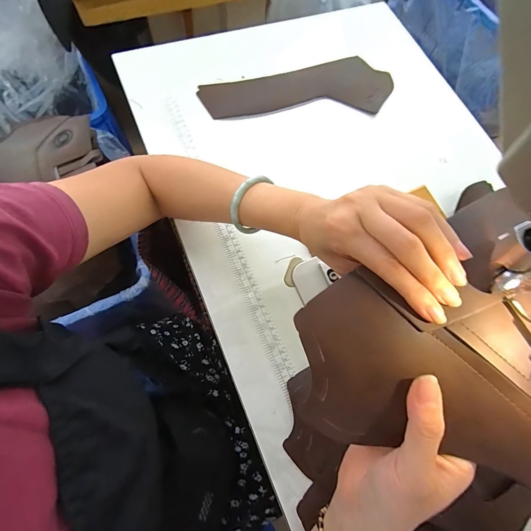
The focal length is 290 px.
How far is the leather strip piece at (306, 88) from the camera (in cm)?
48.0
